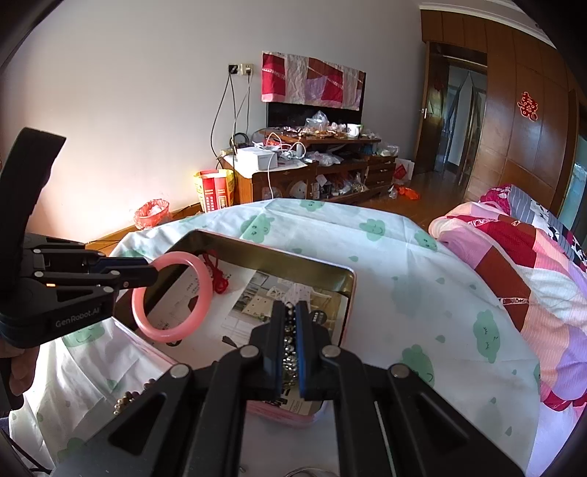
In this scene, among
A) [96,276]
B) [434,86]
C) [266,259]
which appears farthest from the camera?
[434,86]

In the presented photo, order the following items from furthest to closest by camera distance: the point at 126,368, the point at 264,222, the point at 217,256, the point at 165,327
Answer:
the point at 264,222 → the point at 217,256 → the point at 165,327 → the point at 126,368

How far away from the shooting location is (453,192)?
8.194ft

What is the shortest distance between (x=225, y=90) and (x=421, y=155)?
2.758m

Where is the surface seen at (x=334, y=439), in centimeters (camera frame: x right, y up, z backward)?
(3.7, -14.5, -12.4)

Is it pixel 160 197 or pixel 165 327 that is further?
pixel 160 197

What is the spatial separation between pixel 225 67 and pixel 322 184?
1.060 metres

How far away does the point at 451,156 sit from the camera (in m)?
3.473

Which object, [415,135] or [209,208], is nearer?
[209,208]

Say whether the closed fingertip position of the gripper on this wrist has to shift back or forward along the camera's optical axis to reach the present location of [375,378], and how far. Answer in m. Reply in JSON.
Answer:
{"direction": "back", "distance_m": 0.067}

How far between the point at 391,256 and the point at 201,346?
0.860 feet

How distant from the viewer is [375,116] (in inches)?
71.81

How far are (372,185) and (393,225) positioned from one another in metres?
1.602

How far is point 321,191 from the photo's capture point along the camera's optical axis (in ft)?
5.042

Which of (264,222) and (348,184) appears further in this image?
(348,184)

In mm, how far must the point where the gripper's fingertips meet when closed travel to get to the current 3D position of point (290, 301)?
107

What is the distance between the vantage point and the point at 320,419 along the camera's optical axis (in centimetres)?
13.9

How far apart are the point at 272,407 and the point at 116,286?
0.428ft

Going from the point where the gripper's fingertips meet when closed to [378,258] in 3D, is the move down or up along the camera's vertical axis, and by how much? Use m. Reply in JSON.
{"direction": "up", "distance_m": 0.025}

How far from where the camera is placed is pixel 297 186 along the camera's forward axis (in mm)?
1353

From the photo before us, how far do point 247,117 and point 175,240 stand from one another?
1.346m

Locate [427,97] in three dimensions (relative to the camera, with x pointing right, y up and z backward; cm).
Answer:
(184.9, 199.5, -198.8)

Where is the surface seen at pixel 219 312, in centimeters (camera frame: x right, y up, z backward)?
(-6.9, -6.4, -21.9)

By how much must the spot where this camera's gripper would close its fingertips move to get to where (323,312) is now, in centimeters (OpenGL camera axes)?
(3.7, -2.7, -9.3)

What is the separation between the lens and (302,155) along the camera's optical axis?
1233 millimetres

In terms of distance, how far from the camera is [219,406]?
46 mm

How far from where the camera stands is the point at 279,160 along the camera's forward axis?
1.197 m
